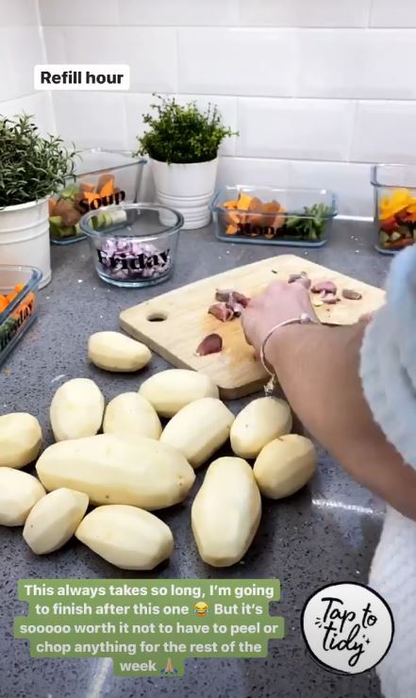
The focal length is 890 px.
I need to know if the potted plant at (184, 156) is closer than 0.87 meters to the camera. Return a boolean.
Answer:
false
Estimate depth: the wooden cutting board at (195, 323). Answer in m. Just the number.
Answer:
1.029
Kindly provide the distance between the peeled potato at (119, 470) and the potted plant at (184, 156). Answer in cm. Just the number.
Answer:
60.6
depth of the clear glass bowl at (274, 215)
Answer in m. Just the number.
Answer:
1.228
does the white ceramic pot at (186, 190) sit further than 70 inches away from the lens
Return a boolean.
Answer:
false
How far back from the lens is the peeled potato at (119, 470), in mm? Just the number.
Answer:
781
